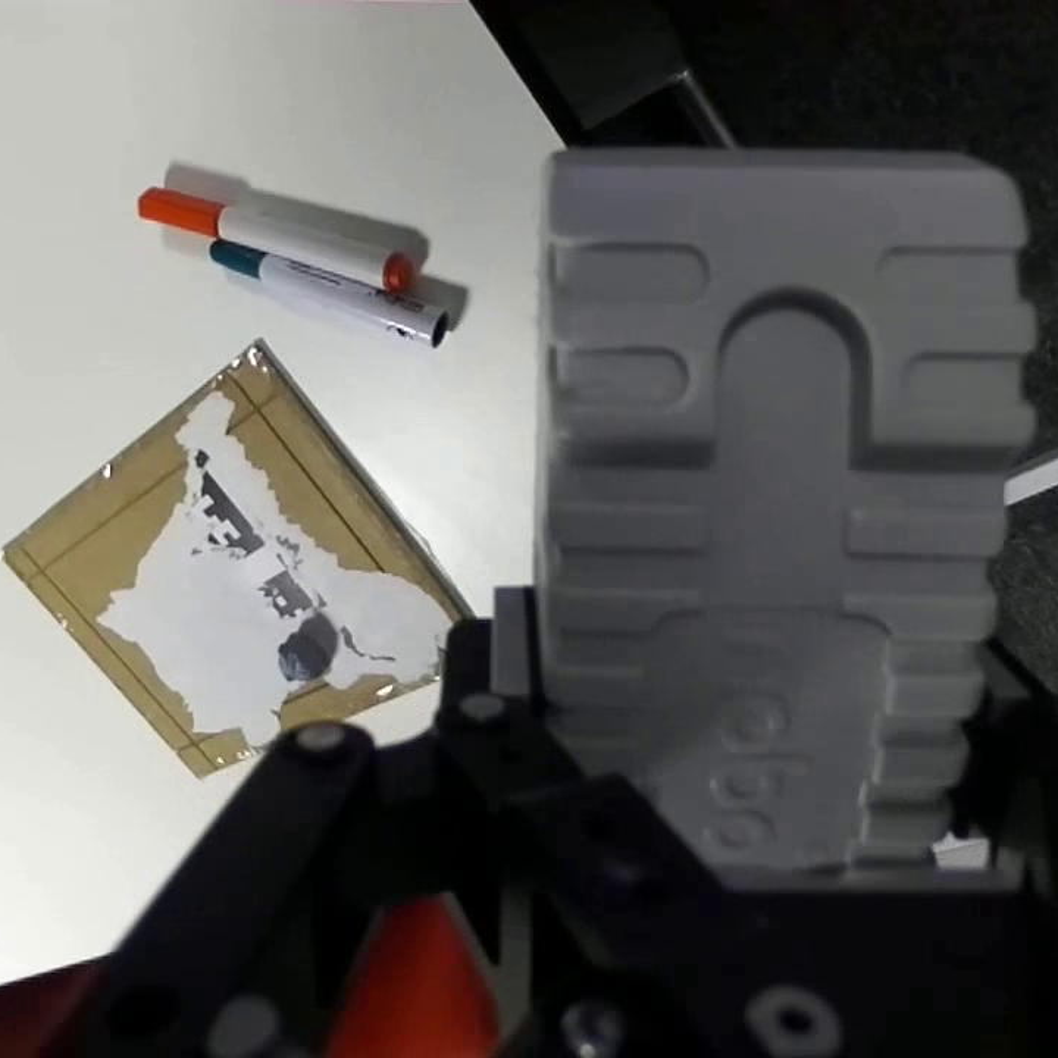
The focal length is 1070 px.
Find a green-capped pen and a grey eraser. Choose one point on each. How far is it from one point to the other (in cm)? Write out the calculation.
Green-capped pen: at (337, 296), depth ~ 46.4 cm
Grey eraser: at (783, 440), depth ~ 12.8 cm
Difference across the image ~ 14.7 cm
Depth difference = 46.4 - 12.8 = 33.6 cm
Distance = sqrt(difference across the image**2 + depth difference**2) = sqrt(14.7**2 + 33.6**2) = 36.7 cm
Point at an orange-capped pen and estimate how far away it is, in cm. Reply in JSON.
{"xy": [299, 244], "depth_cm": 46.2}
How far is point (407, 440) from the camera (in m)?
0.510
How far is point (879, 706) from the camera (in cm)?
13.8
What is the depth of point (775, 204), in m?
0.120
